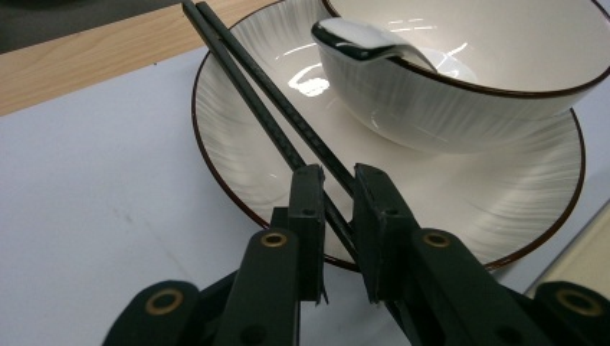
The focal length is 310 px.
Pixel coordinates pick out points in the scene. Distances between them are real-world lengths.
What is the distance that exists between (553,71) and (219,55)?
149 millimetres

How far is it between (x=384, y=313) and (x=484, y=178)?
3.19 inches

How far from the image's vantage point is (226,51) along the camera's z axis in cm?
15.3

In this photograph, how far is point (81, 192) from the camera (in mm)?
147

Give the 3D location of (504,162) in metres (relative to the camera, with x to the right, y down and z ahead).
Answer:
(0.097, -0.005, 0.152)

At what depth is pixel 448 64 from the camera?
0.533ft

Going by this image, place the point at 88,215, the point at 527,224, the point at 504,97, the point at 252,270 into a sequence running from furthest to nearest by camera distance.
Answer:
the point at 88,215 → the point at 527,224 → the point at 504,97 → the point at 252,270

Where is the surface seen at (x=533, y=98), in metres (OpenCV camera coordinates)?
(0.068, -0.022, 0.092)

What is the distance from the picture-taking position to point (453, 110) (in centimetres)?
10.0

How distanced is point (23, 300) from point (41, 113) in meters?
0.10

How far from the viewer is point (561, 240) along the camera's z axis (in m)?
0.14

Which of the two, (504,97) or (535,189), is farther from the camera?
(535,189)

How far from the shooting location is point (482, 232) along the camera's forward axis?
0.426 feet

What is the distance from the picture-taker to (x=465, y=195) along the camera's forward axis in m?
0.15

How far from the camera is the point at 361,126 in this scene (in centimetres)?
16.8

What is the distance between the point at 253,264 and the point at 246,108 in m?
0.12

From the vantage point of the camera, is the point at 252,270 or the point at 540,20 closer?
the point at 252,270

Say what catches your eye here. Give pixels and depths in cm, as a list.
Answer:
- plate (461, 209): 14.2 cm
- bowl (461, 92): 9.3 cm
